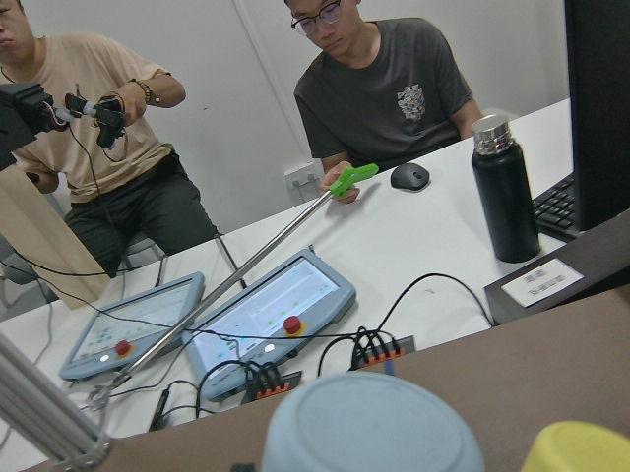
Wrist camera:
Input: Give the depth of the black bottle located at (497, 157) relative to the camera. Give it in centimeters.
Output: Depth: 60.2 cm.
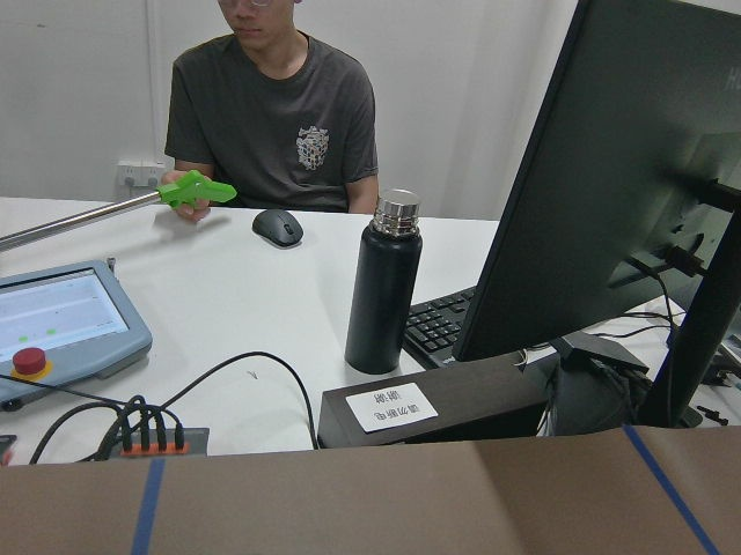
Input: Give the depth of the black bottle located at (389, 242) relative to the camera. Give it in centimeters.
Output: Depth: 58.3 cm.
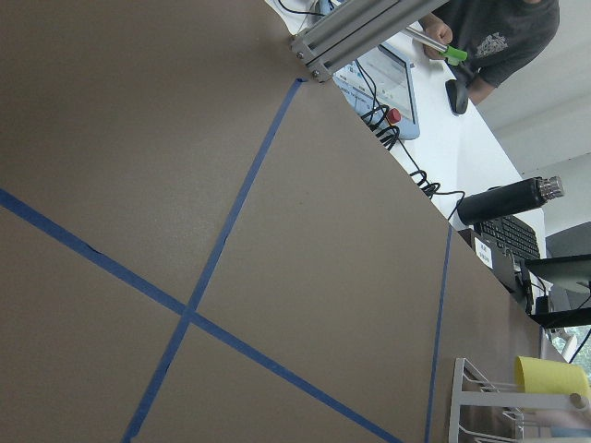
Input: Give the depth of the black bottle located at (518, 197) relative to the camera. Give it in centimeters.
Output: Depth: 97.0 cm.
